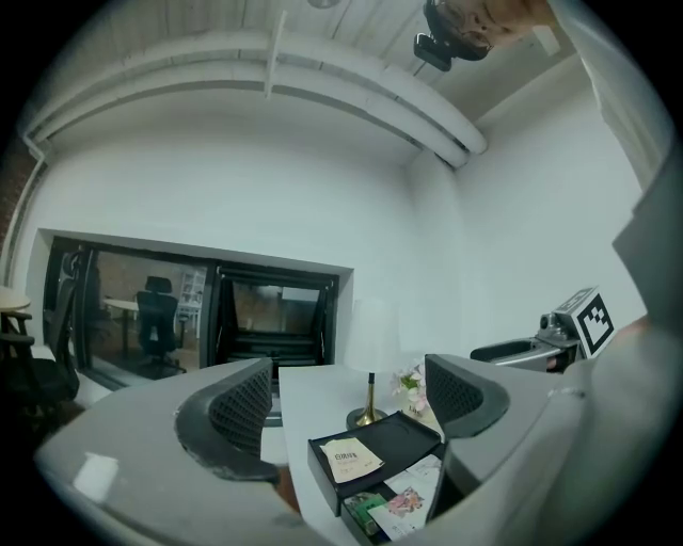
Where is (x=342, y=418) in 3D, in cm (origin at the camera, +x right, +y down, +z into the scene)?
(-0.4, 44.4, 39.2)

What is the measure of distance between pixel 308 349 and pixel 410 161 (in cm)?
216.1

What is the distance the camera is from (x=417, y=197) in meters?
1.278

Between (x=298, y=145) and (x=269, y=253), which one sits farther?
(x=298, y=145)

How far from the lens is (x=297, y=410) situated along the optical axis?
41.7cm

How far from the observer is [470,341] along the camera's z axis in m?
0.841

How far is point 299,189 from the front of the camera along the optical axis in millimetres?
989

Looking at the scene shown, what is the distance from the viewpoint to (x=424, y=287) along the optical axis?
3.800 feet

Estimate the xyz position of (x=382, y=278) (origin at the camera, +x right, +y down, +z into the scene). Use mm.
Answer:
(272, 37, 1099)

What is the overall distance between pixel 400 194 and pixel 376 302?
130.8cm

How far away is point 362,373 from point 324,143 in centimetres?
169.4

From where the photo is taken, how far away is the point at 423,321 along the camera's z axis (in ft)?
3.679

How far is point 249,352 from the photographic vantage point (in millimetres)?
1257

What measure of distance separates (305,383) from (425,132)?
173.4 centimetres

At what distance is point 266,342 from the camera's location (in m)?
1.403

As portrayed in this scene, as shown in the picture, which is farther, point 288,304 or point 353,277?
point 288,304

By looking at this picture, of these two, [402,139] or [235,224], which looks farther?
[402,139]

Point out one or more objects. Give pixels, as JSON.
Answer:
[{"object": "shallow black holder", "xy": [351, 517]}]
